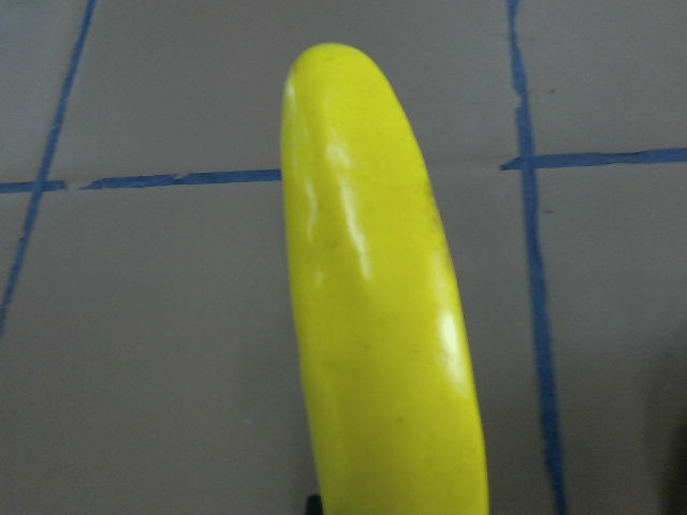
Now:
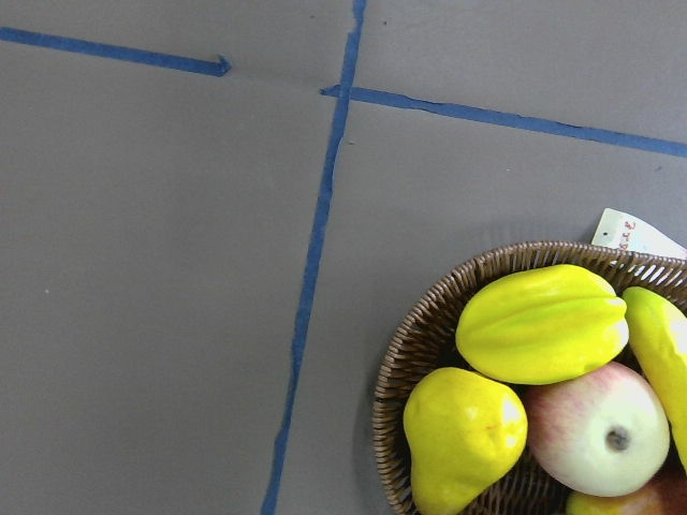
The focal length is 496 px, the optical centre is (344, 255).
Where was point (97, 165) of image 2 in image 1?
[284, 285]
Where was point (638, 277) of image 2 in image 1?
out of view
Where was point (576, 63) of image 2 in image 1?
out of view
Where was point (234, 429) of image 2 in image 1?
out of view
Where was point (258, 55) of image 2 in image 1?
[428, 149]
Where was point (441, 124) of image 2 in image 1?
[650, 172]
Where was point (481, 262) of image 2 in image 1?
out of view
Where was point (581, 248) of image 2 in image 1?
out of view
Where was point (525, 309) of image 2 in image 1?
out of view
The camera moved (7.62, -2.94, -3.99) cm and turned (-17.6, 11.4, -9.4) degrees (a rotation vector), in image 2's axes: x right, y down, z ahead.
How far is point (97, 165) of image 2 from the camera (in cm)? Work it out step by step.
Match in image 1: (284, 285)
Lens distortion: small
Corrected for the turn = (284, 285) rotated by (17.6, -11.4, 9.4) degrees = (185, 108)
Shift in x = 185 - 97 = 88 px
Pixels from centre = 185 - 344 = -159 px
Depth = (focal length * move right - pixels from centre * move ahead) / shift = (496 * 7.62 - (-159) * (-3.99)) / 88 = (3779.52 - 634.41) / 88 = 3145.11 / 88 = 35.7 cm
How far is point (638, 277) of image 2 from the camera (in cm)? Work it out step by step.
Match in image 1: out of view, so can't triangulate
Depth ~ 33.2 cm
